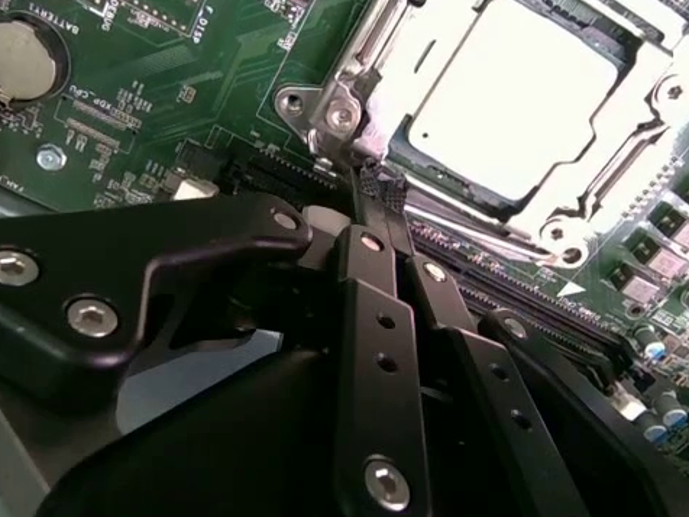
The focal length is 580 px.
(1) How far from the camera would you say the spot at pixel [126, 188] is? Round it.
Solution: 16 cm
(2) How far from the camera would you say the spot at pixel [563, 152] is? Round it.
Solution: 15 cm
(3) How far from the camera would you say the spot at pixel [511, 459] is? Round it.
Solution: 8 cm
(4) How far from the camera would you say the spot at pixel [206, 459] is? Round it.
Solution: 7 cm
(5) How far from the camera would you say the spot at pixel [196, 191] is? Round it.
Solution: 14 cm
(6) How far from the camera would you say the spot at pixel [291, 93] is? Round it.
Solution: 15 cm
